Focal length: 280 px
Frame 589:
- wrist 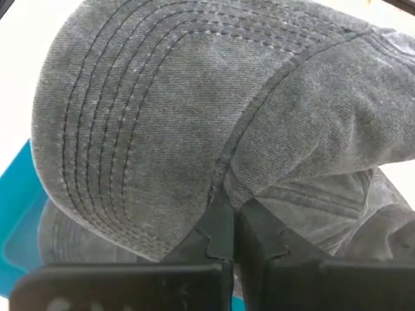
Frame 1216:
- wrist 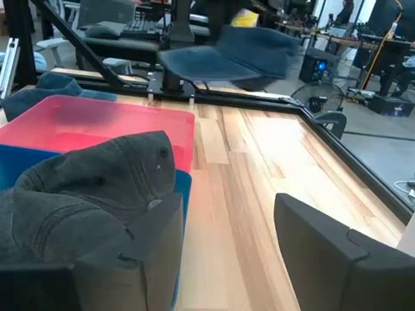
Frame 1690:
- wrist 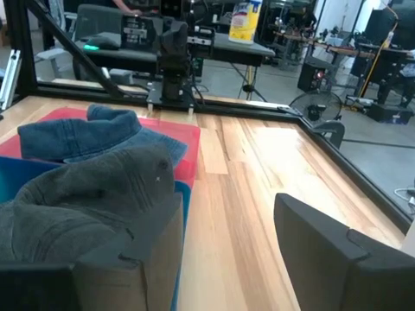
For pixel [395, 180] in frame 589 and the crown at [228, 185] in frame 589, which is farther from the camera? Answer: pixel [395, 180] in frame 589
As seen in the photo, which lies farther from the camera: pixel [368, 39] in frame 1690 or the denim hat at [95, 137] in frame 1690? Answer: pixel [368, 39] in frame 1690
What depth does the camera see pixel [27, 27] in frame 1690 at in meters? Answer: 0.651
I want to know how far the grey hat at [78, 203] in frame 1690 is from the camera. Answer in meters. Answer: 0.259
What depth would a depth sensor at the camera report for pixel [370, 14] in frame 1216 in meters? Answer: 4.011
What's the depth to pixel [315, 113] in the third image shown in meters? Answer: 2.859
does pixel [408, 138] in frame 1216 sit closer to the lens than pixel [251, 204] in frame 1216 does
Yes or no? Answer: no
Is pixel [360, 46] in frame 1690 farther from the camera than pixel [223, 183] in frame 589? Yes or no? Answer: yes
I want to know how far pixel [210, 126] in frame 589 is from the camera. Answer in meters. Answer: 0.094
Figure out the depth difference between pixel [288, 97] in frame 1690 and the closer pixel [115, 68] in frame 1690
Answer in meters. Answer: 3.038
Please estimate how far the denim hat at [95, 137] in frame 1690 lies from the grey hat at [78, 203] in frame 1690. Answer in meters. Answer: 0.125
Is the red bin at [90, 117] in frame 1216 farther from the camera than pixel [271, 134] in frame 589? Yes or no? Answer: yes
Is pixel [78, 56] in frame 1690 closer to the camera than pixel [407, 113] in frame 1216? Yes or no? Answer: yes
